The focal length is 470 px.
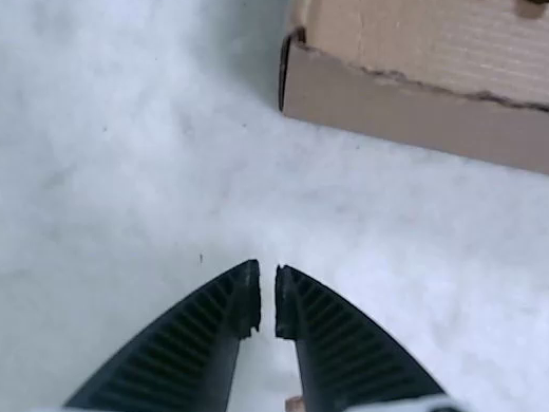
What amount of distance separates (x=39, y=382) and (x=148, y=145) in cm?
7.3

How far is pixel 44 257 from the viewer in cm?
14.0

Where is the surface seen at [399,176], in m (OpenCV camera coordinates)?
(0.038, -0.009, 0.141)

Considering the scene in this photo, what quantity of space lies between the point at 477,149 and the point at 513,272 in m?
0.038

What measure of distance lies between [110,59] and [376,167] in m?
0.087

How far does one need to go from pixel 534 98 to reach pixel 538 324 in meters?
0.068

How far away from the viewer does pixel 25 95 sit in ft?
0.481

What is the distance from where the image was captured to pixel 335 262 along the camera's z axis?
138 millimetres

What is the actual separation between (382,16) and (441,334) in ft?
0.320

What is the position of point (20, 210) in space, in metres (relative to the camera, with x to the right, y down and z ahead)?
(-0.073, 0.001, 0.142)

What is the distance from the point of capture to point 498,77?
14.4 centimetres

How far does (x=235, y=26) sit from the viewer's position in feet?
0.486

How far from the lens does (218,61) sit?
0.482 ft

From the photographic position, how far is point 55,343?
13.7 cm

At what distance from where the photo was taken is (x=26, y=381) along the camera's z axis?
136 mm

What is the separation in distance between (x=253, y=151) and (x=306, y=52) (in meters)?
0.050

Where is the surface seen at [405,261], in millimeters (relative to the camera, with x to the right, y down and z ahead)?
(38, 16, 137)

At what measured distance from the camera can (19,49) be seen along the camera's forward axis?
0.149 m
